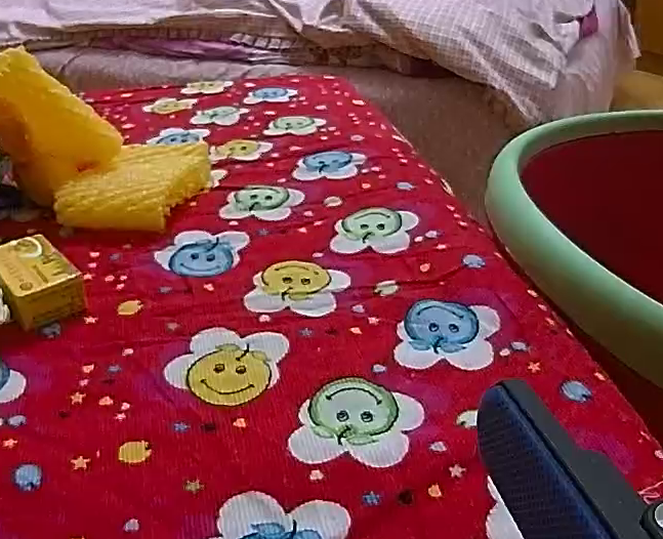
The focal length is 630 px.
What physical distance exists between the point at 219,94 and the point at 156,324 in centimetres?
28.5

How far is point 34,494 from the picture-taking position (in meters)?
0.149

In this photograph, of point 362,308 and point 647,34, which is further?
point 647,34

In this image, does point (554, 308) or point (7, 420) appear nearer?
point (7, 420)

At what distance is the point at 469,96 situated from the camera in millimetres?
809

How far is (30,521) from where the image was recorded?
0.142m

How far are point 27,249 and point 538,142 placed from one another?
0.262m

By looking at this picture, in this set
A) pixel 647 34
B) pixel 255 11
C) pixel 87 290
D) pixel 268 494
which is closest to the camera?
pixel 268 494

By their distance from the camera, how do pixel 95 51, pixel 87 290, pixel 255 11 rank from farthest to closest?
pixel 95 51
pixel 255 11
pixel 87 290

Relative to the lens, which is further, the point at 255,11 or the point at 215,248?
the point at 255,11

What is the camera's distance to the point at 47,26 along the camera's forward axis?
1183mm

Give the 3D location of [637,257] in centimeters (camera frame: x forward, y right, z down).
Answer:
(39.4, 20.9, -0.3)

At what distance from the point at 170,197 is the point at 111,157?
44 mm

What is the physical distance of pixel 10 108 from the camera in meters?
0.264

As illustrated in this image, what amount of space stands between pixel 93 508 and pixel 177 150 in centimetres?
21.3

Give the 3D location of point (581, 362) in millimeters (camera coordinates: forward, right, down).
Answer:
(197, 83, 32)

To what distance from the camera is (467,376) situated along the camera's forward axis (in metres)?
0.196

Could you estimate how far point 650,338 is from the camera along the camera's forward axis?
0.649 ft

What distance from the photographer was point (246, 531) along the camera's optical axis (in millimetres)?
147

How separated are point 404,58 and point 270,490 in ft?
2.604

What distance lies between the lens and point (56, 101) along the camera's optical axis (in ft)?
0.880

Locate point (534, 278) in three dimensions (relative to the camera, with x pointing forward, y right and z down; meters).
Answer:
(0.237, 0.079, 0.005)

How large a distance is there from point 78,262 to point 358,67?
730 millimetres
